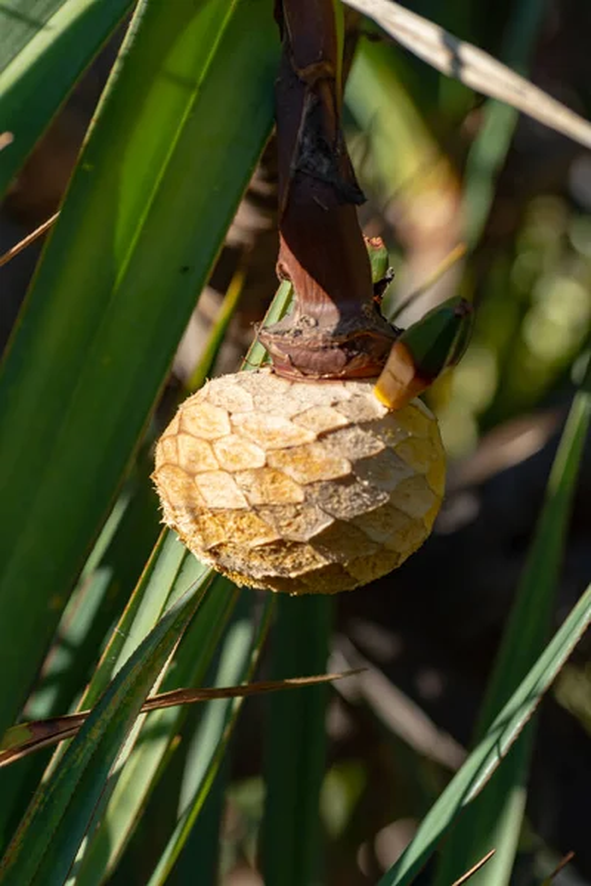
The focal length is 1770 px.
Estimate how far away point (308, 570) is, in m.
0.530
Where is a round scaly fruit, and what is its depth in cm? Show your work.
Position in the image: (299, 482)
Opposite edges: (157, 470), (441, 493)
Span in pixels = √((441 − 157)² + (493 − 470)²) = 285 px
True span ≈ 8.5 cm
Depth = focal length × true span ÷ span in pixels = 1770 × 8.5 ÷ 285 = 52.8 cm
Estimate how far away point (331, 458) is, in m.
0.523
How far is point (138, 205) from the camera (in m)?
0.616
